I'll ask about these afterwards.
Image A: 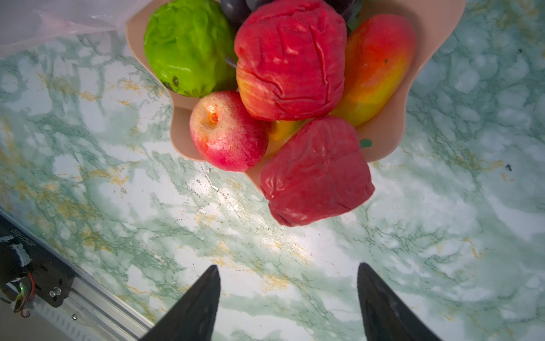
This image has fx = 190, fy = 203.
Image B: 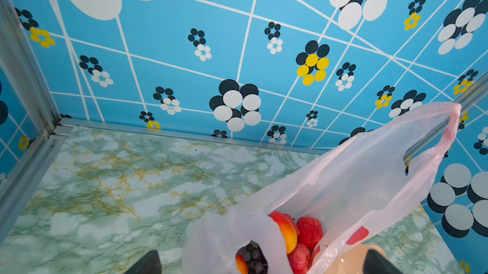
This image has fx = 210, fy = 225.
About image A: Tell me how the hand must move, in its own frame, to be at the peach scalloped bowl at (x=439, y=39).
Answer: right: 10.7 cm, up: 10.2 cm and forward: 9.2 cm
